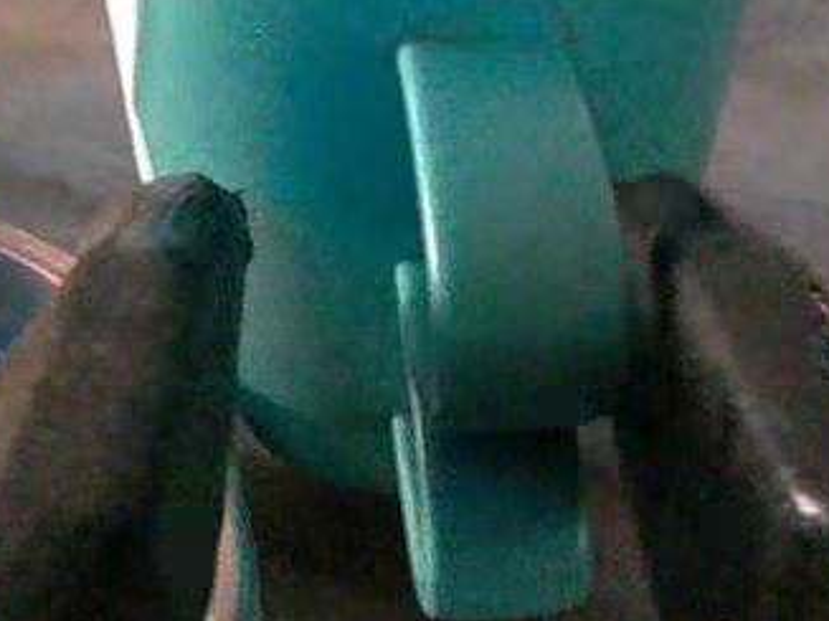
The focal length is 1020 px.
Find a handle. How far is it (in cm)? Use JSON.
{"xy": [513, 302], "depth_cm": 7.5}
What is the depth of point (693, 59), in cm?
11.7
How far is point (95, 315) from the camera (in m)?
0.071
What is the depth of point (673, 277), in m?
0.075
